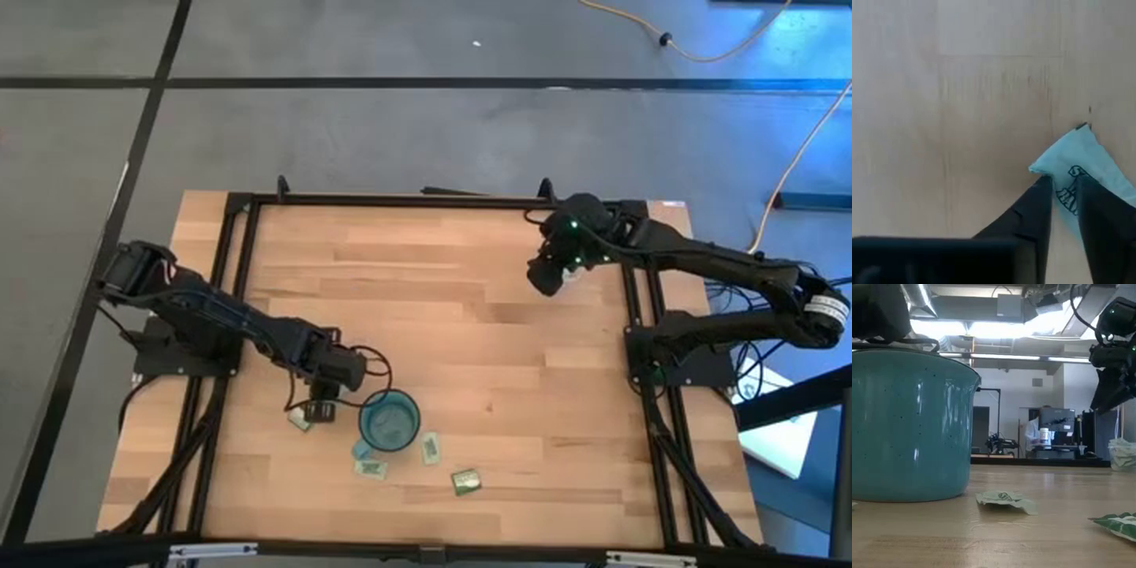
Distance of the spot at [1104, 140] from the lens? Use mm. 97 mm
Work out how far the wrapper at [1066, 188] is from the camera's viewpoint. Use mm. 103 mm
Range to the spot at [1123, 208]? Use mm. 70 mm
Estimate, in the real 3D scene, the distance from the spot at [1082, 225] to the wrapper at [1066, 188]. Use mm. 18 mm
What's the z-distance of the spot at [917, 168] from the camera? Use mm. 108 mm
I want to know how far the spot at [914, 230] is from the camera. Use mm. 113 mm
